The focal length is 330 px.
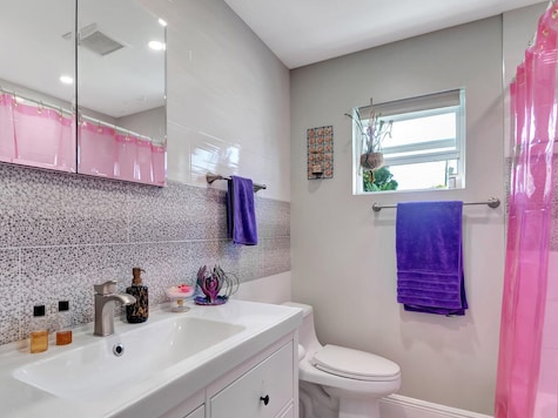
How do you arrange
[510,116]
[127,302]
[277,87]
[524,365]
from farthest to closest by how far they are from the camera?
[277,87] > [510,116] > [524,365] > [127,302]

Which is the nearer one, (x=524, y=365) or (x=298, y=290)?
(x=524, y=365)

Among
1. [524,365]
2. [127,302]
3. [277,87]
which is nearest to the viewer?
[127,302]

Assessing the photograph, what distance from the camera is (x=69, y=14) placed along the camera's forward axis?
1020 mm

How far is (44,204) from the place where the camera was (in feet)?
2.94

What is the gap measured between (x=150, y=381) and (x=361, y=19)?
216 cm

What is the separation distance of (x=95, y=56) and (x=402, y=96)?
6.09 ft

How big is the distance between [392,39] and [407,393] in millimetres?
2271

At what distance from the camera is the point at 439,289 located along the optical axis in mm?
2022

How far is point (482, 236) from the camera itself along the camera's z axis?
205 centimetres

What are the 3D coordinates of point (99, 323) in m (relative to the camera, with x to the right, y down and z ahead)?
(-0.55, 0.35, 0.93)

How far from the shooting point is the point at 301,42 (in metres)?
2.26

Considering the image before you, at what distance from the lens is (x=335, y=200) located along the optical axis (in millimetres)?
2389

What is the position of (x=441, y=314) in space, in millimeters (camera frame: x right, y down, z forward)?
(961, 639, 2078)

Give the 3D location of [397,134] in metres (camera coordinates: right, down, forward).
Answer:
(0.80, -0.51, 2.42)

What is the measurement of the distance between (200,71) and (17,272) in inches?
48.0

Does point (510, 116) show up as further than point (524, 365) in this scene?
Yes

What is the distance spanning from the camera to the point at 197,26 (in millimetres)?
1624

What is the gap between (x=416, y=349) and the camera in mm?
2136

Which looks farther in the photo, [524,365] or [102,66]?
[524,365]

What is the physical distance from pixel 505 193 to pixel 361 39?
4.17 ft

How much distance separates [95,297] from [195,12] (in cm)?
140

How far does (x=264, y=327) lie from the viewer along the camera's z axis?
3.54ft
